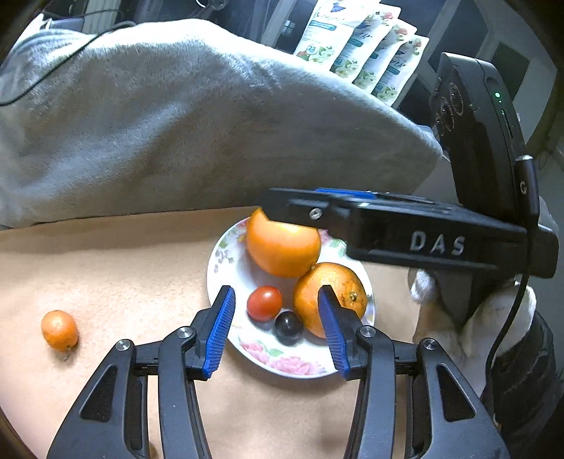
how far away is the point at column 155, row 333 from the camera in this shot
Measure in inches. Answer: 5.4 inches
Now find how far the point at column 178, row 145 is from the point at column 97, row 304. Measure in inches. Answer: 6.0 inches
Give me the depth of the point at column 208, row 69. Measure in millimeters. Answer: 118 millimeters
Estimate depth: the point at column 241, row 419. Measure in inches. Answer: 4.7 inches
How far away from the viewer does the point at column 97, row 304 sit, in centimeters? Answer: 12.6 centimeters
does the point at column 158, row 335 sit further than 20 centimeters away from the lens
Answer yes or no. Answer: no
